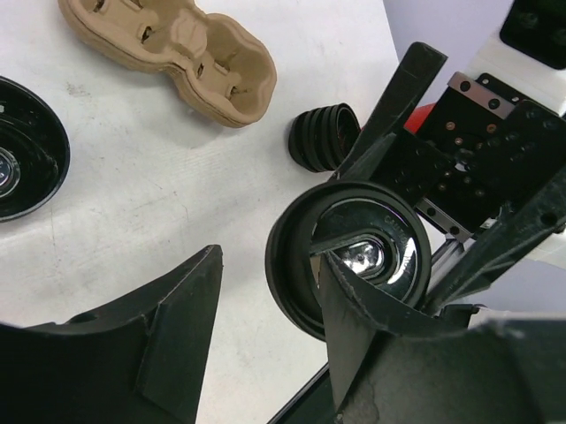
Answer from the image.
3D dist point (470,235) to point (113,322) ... 23.2 cm
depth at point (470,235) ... 23.5 cm
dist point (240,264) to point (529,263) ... 66.8 cm
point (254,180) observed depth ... 46.0 cm
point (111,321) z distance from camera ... 7.1 cm
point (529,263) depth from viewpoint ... 74.8 cm
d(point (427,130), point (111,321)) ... 22.5 cm
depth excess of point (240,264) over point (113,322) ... 36.7 cm
